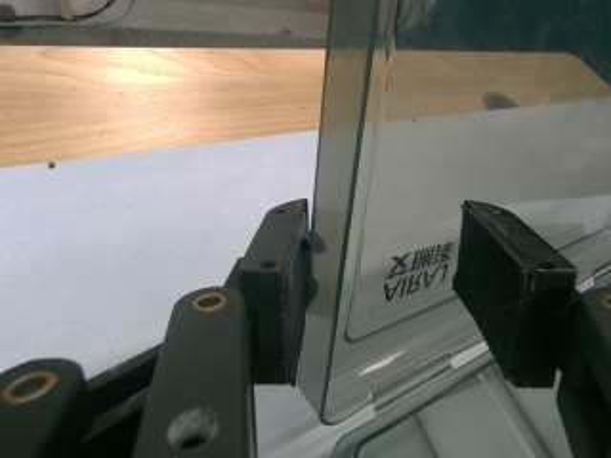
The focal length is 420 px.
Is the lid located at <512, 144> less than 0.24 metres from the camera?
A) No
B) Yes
B
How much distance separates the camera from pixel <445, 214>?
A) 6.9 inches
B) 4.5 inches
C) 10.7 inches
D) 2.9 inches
B
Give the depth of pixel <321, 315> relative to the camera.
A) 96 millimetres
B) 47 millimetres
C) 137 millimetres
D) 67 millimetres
A
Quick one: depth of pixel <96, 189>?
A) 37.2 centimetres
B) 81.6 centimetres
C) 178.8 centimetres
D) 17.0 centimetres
D
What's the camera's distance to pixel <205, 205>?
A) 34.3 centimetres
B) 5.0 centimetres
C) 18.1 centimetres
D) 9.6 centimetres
C
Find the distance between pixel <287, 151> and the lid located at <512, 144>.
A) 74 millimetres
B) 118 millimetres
B
